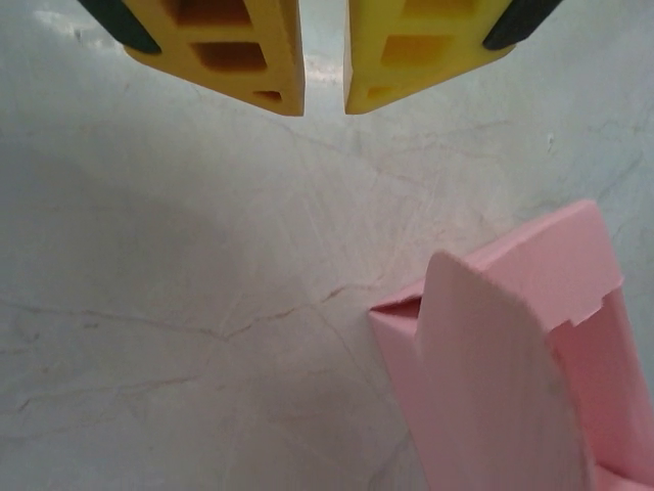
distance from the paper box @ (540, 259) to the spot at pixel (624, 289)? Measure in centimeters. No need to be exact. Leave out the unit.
15
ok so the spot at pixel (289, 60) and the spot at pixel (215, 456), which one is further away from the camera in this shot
spot at pixel (215, 456)
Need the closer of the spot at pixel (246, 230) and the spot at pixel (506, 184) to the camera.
spot at pixel (246, 230)
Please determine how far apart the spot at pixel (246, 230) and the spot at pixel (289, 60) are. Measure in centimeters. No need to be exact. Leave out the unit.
9
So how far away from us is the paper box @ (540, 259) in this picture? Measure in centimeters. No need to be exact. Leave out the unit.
15
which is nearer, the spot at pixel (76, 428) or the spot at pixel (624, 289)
spot at pixel (76, 428)
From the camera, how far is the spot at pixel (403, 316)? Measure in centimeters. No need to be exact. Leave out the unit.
15
